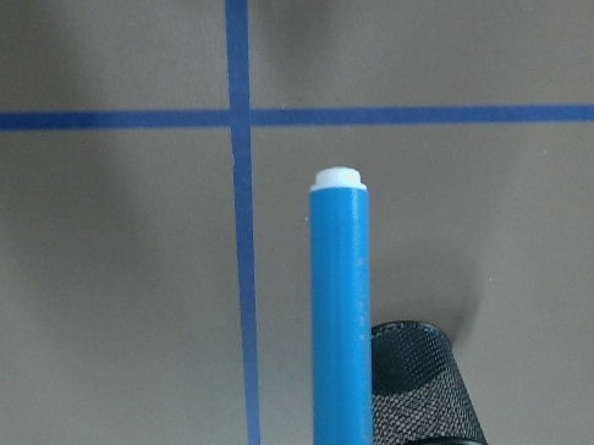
1. What's the range from the camera to the spot at <138, 432>?
Approx. 439 millimetres
2. Under 130 millimetres from the camera, the spot at <507, 60>?
No
3. Estimate the distance from the camera to the spot at <521, 435>.
Approx. 492 millimetres
4. Camera-to-spot at <518, 65> range?
Approx. 283 millimetres
5. Find the distance between the spot at <507, 60> and the spot at <521, 435>.
Approx. 354 millimetres
6. Work out how far the spot at <587, 383> is from the camera's viewpoint.
Approx. 452 millimetres
